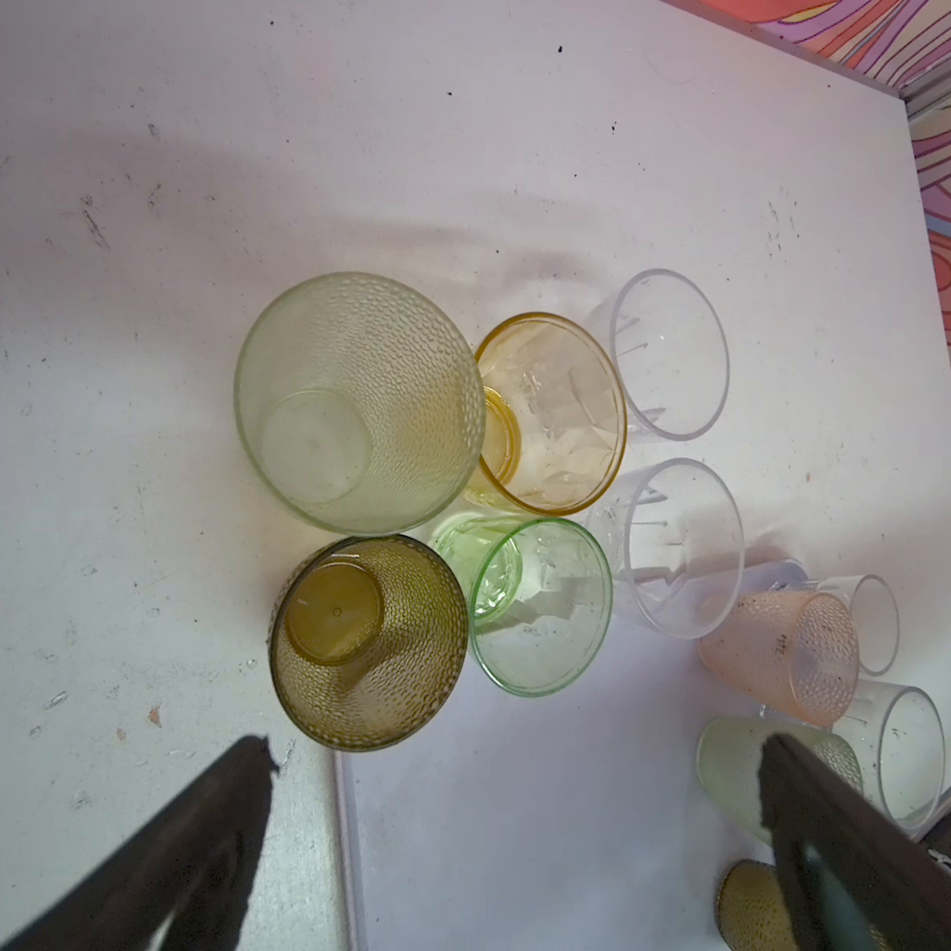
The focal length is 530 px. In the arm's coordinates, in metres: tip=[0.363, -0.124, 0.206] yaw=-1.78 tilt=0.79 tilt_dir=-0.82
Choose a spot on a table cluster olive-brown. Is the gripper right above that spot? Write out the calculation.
Table cluster olive-brown: pixel (367, 643)
Where the gripper would land: (315, 636)
Offset right in the picture ≈ 0.025 m
Offset up in the picture ≈ -0.005 m
Picture right, in the arm's axes = (cos(yaw), sin(yaw)) = (cos(-1.78), sin(-1.78)) = (-0.208, -0.978)
Picture up, in the arm's axes = (-sin(yaw), cos(yaw)) = (0.978, -0.208)
Move = offset right * picture right + offset up * picture up = 0.025 * (-0.208, -0.978) + (-0.005) * (0.978, -0.208) = (-0.010, -0.023) m
New position = tip + move = (0.363, -0.124) + (-0.010, -0.023) = (0.353, -0.147) m
Distance to move = sqrt((-0.010)^2 + (-0.023)^2) = 0.025 m
Lined up (within 0.02 m)? 0.025 >= 0.02, so no
